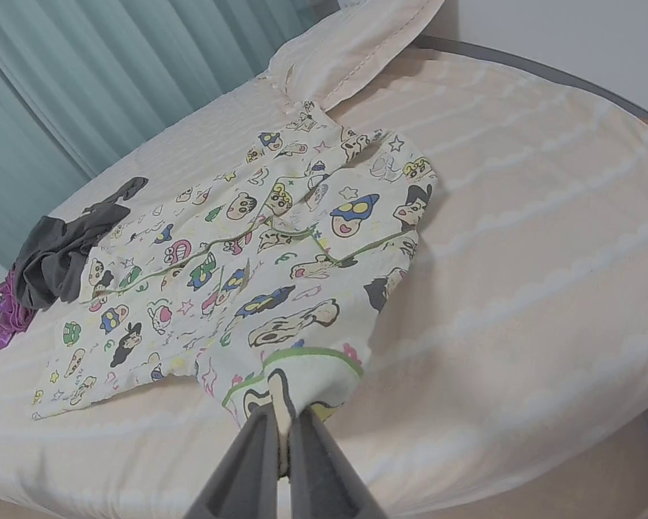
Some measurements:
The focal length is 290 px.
**Question:** please estimate depth for pixel (183, 293)
A. 345 mm
B. 504 mm
**Answer:** A

**Question:** what is distance of pixel (201, 269) to the camera
A. 1419 mm
B. 892 mm
C. 353 mm
D. 561 mm
**Answer:** C

**Question:** dist pixel (201, 269) to pixel (447, 148)?
A. 197 mm
B. 357 mm
**Answer:** B

**Question:** Range to pixel (466, 69)?
A. 153 mm
B. 464 mm
C. 266 mm
D. 809 mm
**Answer:** B

**Question:** Say whether pixel (16, 215) sits closer to the lens than pixel (447, 148) does.
A. Yes
B. No
**Answer:** B

**Question:** How far away does pixel (243, 92) sit from the point where this was shot?
A. 990 mm
B. 1842 mm
**Answer:** A

**Question:** If I'm looking through this camera, how far away is pixel (349, 165)?
A. 391 mm
B. 186 mm
**Answer:** A

**Question:** How long would a straight line from pixel (183, 293) to pixel (466, 69) be?
A. 609 mm
B. 892 mm
**Answer:** A

